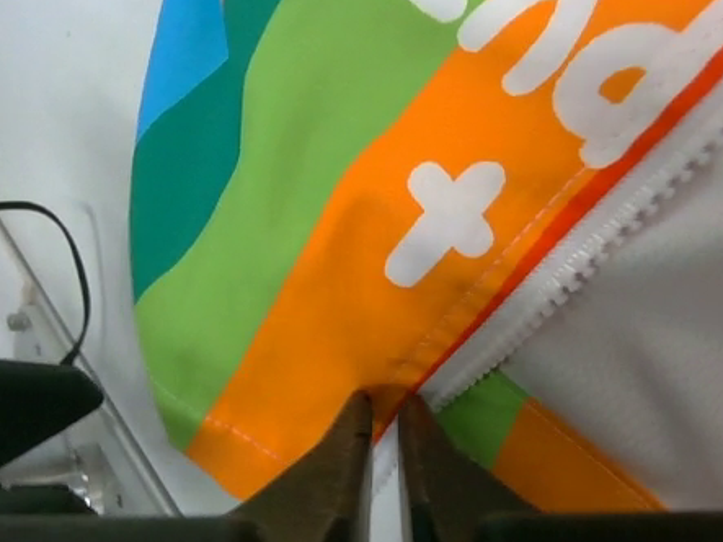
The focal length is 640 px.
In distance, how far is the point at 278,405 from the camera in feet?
0.549

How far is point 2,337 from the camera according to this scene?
411mm

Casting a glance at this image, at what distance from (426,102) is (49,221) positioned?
0.292 meters

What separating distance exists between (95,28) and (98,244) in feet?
0.317

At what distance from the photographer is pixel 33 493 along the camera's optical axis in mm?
130

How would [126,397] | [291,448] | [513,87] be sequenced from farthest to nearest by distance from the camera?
[126,397]
[291,448]
[513,87]

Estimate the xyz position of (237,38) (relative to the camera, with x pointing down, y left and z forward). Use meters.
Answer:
(-0.060, 0.032, 0.171)

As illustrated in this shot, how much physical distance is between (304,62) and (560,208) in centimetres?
7.4

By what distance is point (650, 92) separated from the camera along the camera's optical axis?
0.096m

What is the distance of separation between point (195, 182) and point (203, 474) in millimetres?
113

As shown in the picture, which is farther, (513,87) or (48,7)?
(48,7)

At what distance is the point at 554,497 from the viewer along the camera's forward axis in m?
0.119

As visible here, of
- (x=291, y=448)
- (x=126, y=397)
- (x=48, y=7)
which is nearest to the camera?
(x=291, y=448)

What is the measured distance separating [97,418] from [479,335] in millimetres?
237

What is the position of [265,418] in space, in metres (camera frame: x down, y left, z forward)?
(0.039, 0.026, 0.171)

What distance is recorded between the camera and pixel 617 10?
9.9 centimetres

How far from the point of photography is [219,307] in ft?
0.608

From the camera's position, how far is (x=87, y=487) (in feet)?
0.900

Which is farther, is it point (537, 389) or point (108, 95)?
point (108, 95)

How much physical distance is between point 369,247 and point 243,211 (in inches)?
1.99

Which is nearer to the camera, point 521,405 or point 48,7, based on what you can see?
point 521,405

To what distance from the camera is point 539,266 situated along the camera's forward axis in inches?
4.38

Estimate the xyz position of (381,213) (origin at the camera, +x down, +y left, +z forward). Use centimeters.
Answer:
(-1.2, -0.4, 13.6)
